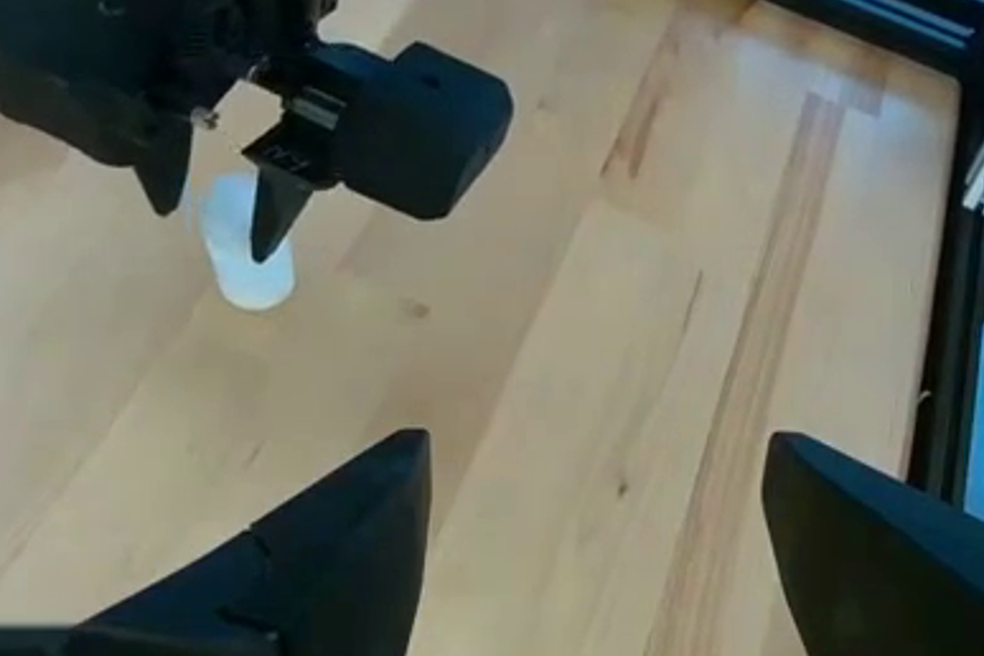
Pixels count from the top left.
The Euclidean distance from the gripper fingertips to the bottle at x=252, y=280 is 27.6 centimetres.
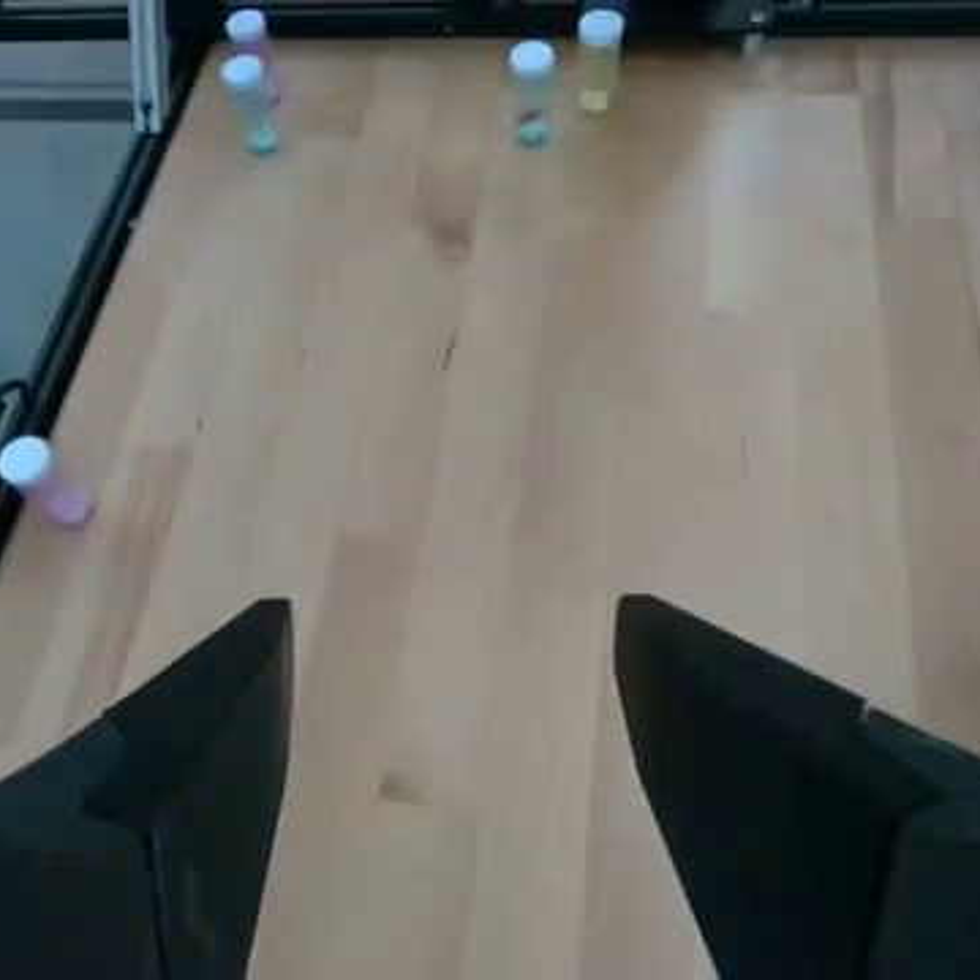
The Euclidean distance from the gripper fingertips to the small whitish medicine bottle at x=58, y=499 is 41.1 centimetres.
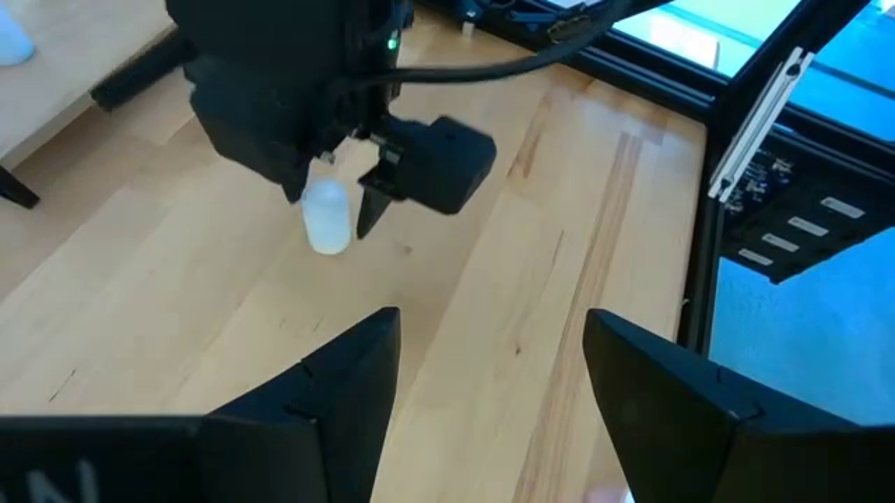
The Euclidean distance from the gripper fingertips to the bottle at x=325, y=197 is 24.2 centimetres.
